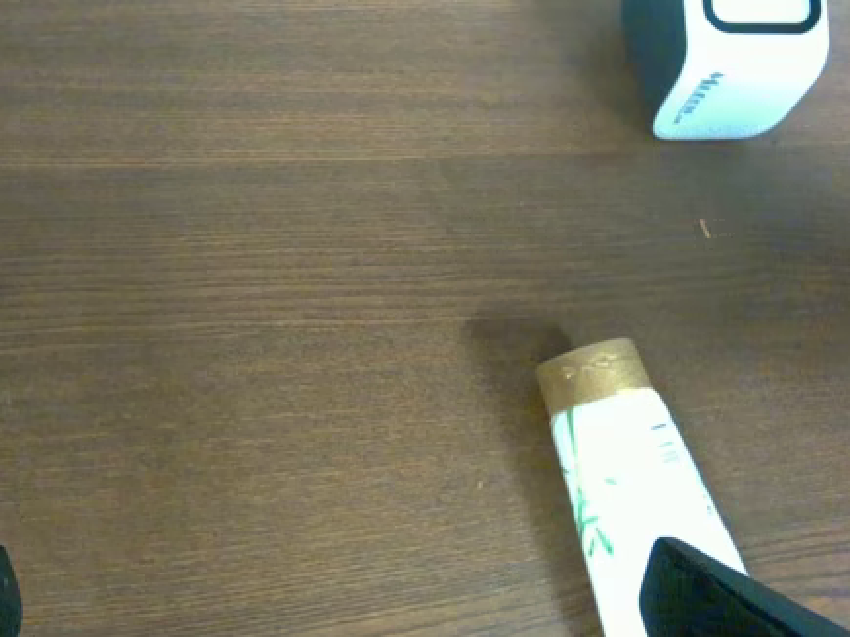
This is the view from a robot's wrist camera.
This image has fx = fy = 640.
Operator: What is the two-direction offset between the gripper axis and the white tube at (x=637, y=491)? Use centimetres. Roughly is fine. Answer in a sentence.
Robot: The alignment correction needed for the white tube at (x=637, y=491) in the tool frame is 13 cm right and 10 cm down.
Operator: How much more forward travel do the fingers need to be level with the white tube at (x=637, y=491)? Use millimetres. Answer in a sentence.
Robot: The forward distance from the fingertips along the gripper's pointing direction to the white tube at (x=637, y=491) is 148 mm.
